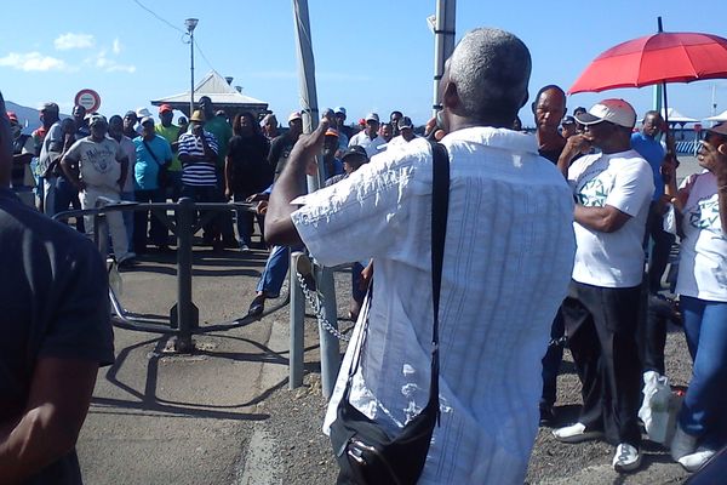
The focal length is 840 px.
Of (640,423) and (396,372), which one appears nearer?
(396,372)

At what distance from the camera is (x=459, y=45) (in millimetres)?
2174

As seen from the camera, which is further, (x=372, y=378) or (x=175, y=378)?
(x=175, y=378)

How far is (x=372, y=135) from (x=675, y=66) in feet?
30.5

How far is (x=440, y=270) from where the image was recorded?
205cm

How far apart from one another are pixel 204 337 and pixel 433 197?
16.8 ft

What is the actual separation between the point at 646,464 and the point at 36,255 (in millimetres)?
3779

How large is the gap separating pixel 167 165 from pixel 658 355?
820 cm

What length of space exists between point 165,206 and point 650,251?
11.4ft

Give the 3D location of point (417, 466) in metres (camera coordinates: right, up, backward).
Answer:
(0.13, -0.55, -2.09)

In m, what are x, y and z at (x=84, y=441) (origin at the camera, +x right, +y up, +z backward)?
(-1.59, -1.13, -4.79)

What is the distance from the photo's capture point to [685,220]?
448cm

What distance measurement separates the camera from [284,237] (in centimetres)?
214

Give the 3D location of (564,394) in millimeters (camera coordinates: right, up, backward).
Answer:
(1317, -998, -5535)

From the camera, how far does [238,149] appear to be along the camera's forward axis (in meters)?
11.6

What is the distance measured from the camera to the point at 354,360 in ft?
7.41

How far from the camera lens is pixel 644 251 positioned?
14.7 ft

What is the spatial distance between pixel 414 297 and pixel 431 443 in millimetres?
365

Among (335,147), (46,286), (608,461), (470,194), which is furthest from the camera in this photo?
(335,147)

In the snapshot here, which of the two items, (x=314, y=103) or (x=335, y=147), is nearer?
(x=314, y=103)

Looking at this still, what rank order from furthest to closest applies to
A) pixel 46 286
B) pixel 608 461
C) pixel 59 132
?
pixel 59 132 > pixel 608 461 > pixel 46 286

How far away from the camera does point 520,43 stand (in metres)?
2.17

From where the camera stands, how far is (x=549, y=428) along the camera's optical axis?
4992mm
